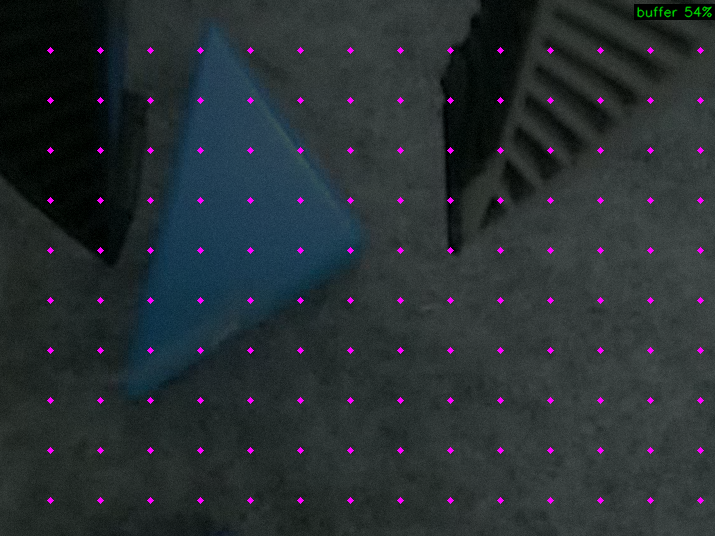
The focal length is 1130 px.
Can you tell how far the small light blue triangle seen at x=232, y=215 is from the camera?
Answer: roughly 13.8cm
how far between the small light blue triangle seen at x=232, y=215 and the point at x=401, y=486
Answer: roughly 3.9cm
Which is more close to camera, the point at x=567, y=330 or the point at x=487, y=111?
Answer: the point at x=487, y=111
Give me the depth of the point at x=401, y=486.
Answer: roughly 13.7cm
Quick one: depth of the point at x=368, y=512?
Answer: roughly 13.6cm
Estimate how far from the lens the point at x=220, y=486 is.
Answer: roughly 13.6cm
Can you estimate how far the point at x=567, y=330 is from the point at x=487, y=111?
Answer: roughly 4.5cm
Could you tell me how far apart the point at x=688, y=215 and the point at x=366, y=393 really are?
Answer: roughly 4.8cm
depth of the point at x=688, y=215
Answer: roughly 14.9cm
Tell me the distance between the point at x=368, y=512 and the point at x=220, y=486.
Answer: roughly 1.8cm
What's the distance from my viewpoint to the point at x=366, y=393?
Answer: roughly 14.0cm
